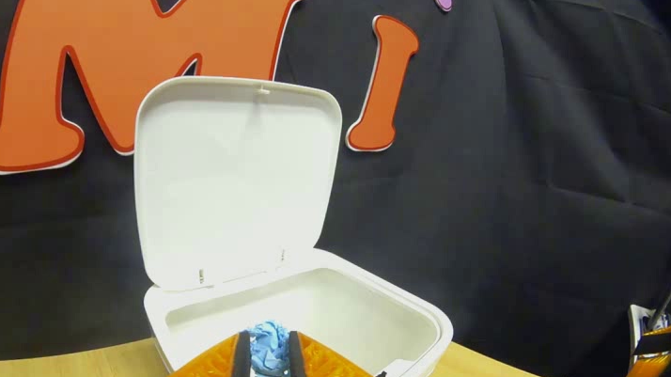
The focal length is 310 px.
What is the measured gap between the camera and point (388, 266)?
732 millimetres

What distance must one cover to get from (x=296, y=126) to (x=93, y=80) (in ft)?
0.68

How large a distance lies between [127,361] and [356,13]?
2.593 ft

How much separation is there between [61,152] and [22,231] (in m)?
0.13

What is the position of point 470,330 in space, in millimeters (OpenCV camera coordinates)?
(434, 460, 753)

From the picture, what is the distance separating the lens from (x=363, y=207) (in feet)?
1.98

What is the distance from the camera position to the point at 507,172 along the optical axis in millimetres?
693

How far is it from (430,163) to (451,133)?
0.10m

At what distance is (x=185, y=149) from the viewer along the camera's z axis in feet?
0.65

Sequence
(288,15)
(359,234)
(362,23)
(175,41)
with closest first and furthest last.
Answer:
(175,41), (288,15), (362,23), (359,234)

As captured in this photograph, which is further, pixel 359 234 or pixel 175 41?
pixel 359 234

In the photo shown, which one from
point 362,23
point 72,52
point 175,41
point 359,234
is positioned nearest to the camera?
point 72,52

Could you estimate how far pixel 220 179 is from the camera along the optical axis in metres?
0.23

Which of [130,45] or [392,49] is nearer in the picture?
[130,45]

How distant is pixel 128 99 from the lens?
0.23 m

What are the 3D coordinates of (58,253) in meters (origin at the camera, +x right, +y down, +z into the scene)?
(-0.331, 0.088, 0.242)

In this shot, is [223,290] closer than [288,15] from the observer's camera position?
Yes

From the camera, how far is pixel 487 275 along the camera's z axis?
70.3cm

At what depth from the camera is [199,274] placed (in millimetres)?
242

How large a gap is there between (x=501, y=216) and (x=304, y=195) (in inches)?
24.09

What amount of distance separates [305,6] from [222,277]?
0.40 metres

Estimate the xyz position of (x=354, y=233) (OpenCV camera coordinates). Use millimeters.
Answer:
(42, 105, 617)

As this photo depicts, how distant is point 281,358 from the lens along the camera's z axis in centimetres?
11.6
